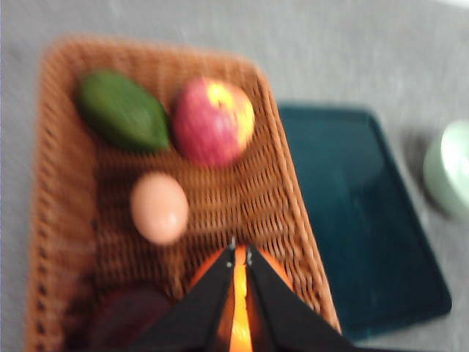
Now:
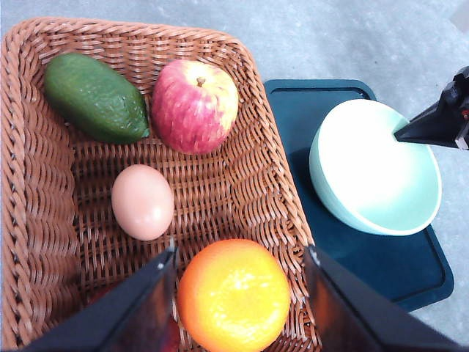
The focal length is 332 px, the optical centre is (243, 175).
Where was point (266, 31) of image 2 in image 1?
[280, 55]
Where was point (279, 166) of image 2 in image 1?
[289, 180]
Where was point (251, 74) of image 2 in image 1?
[266, 93]
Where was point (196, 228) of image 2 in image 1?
[207, 236]
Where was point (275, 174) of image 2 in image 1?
[285, 188]
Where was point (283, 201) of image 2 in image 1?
[291, 214]
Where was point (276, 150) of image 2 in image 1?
[286, 165]
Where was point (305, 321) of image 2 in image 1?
hidden
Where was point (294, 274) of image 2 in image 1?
[299, 285]
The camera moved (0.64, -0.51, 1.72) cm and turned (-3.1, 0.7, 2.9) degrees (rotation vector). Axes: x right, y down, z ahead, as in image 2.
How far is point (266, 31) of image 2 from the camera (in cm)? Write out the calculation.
In image 1: (280, 55)
Lens distortion: small
Without the rotation = (280, 55) rotated by (3.1, -0.7, -2.9) degrees = (270, 33)
Shift in x = 270 - 266 = 4 px, too small to triangulate
Estimated depth ~ 42.9 cm
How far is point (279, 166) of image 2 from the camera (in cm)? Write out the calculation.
In image 1: (289, 180)
Lens distortion: small
Without the rotation = (289, 180) rotated by (3.1, -0.7, -2.9) degrees = (285, 160)
Shift in x = 285 - 279 = 6 px, too small to triangulate
Estimated depth ~ 27.4 cm
